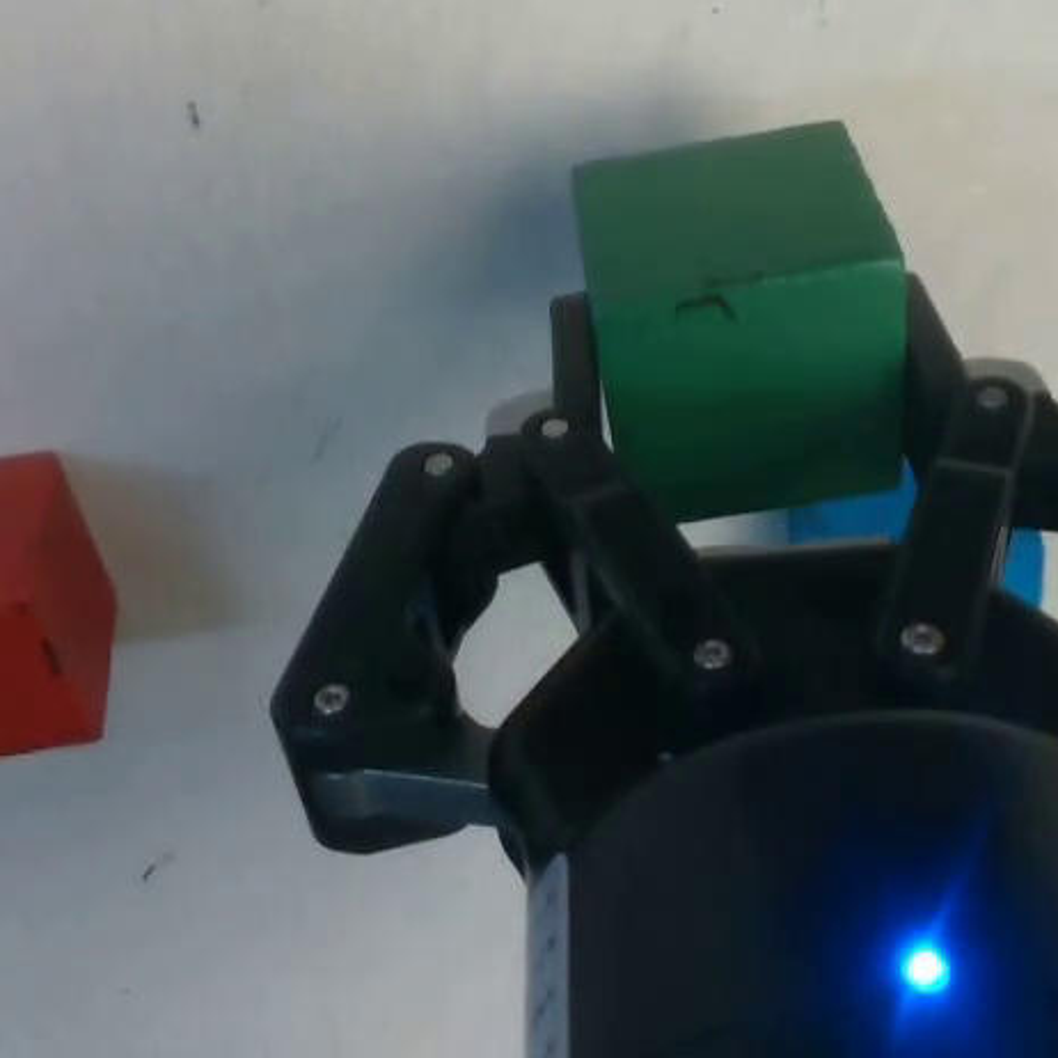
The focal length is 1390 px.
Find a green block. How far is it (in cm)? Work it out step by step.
Pixel: (779, 319)
Opposite edges: (599, 348), (904, 298)
Size in the image = √((904 − 599)² + (348 − 298)²) = 309 px
Real size ≈ 4.2 cm
Distance = focal length × real size / size in the image = 1390 × 4.2 / 309 = 18.9 cm
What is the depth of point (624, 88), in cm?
28.5
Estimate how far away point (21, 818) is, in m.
0.41
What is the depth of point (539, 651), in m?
0.40
